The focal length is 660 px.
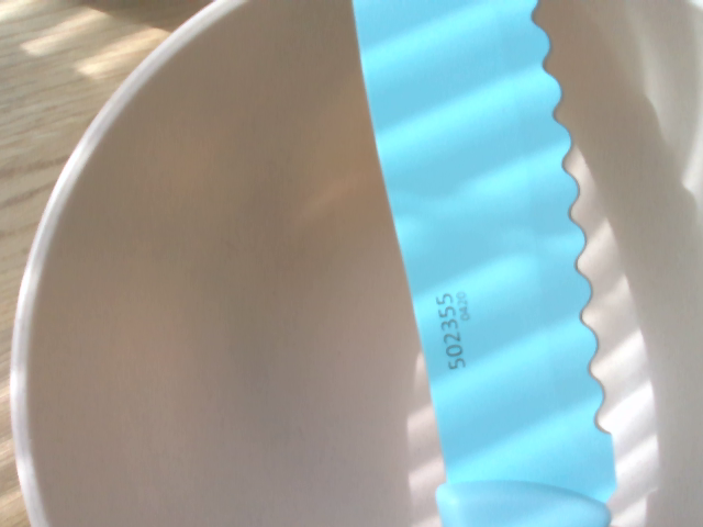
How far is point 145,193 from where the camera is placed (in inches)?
6.42

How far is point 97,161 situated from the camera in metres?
0.144

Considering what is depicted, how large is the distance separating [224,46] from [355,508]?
0.152m

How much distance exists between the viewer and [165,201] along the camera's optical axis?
6.75 inches

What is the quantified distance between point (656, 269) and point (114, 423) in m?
0.171

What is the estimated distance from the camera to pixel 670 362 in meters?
0.219

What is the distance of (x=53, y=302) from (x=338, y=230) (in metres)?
0.100

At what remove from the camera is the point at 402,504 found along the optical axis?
22.2cm

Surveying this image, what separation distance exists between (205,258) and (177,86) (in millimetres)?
61

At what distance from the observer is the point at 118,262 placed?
0.164 meters

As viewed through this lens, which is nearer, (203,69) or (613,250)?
(203,69)

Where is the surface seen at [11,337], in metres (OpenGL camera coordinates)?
(-0.115, -0.027, -0.226)

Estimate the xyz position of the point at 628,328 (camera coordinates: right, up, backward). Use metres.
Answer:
(0.092, -0.024, -0.224)

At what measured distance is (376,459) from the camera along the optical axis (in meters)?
0.222

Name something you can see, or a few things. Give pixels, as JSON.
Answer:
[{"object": "serrated blade", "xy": [493, 242]}]

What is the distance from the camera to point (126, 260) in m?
0.167

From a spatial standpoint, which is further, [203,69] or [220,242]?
[220,242]

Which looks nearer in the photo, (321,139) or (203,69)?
(203,69)
